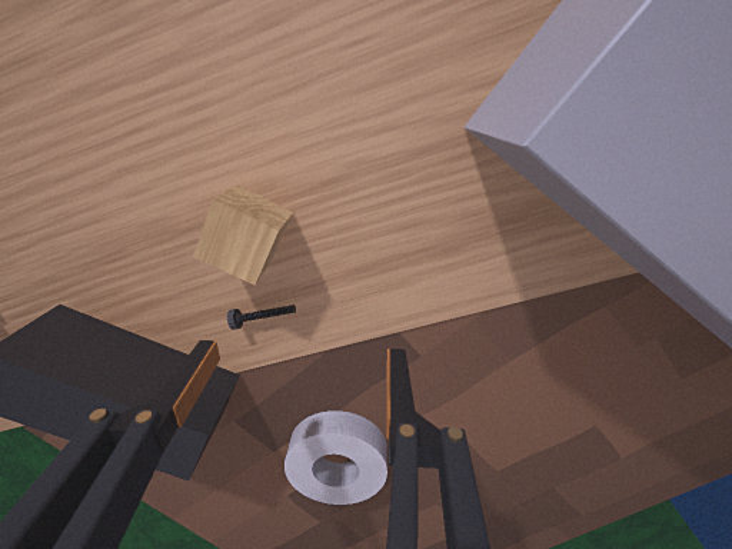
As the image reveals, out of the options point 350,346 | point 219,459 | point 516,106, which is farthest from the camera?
point 219,459

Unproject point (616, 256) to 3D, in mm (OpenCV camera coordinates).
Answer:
(133, -9, 199)

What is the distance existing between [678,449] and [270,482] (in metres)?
0.291

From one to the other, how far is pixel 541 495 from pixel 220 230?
0.961 feet

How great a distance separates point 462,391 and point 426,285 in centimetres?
8.2

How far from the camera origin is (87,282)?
0.219 meters

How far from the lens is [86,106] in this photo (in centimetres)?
17.8

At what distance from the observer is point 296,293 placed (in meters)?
0.216

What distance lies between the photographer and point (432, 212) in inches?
7.60

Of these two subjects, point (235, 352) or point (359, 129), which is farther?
point (235, 352)

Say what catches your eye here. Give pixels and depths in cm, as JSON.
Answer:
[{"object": "bolt", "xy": [240, 318], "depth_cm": 21.5}, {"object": "cube", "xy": [242, 233], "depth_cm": 16.9}, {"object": "block", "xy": [100, 373], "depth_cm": 20.0}]

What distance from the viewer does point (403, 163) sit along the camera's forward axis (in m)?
0.183

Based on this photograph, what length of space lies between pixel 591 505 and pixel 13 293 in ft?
1.374

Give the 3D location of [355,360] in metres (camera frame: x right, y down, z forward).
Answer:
(-0.007, 0.054, 0.236)

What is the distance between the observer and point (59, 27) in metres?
0.165

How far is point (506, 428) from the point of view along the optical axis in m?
0.255

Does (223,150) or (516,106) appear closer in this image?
(516,106)

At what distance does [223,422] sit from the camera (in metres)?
0.263
